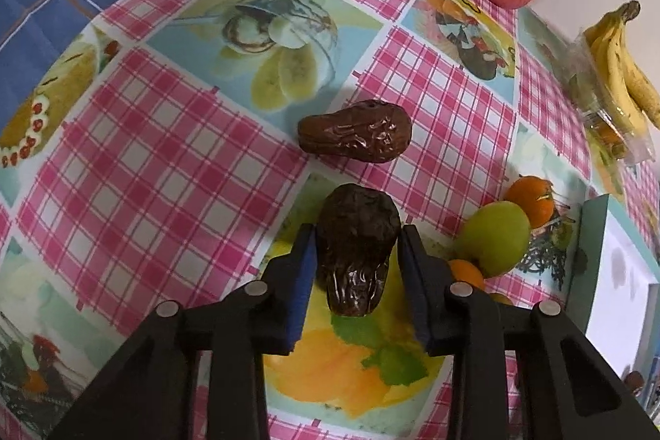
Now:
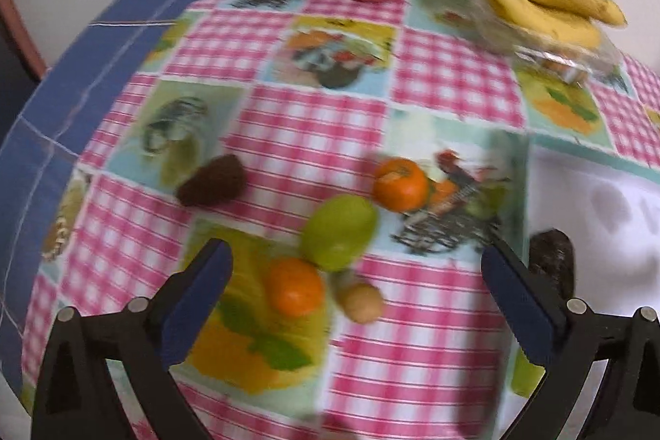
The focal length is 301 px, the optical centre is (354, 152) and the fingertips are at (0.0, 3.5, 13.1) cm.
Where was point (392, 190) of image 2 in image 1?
[536, 208]
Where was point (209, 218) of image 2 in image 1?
[331, 177]
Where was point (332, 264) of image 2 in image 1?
[494, 272]
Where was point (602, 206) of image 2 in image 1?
[614, 265]
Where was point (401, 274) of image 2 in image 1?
[510, 287]
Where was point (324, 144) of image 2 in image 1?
[464, 130]
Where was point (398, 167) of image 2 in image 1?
[544, 188]
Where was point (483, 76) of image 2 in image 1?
[570, 122]
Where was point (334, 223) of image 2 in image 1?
[518, 229]
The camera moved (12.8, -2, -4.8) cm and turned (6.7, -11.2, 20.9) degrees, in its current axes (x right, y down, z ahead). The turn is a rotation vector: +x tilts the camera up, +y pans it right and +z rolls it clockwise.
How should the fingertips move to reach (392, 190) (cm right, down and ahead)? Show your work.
Same point in image 1: (536, 208)
Lens distortion: too large to triangulate
Depth ≈ 18.1 cm
Right of the camera = (x − centre x) × depth ÷ focal length = (392 − 354) × 18.1 ÷ 301 = 2.3 cm
Down from the camera = (y − centre y) × depth ÷ focal length = (190 − 152) × 18.1 ÷ 301 = 2.3 cm
From the fingertips = (right, down, depth) − fingertips = (2.3, 2.3, 18.1) − (0.0, 3.5, 13.1) = (2.3, -1.2, 5.0) cm
Between the fingers? no
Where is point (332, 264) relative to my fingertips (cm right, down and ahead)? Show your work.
Same point in image 1: (494, 272)
Lens distortion: too large to triangulate
Depth ≈ 15.7 cm
Right of the camera ≈ -1.2 cm
Down from the camera ≈ 6.2 cm
From the fingertips = (right, down, depth) − fingertips = (-1.2, 6.2, 15.7) − (0.0, 3.5, 13.1) = (-1.2, 2.7, 2.6) cm
Between the fingers? no
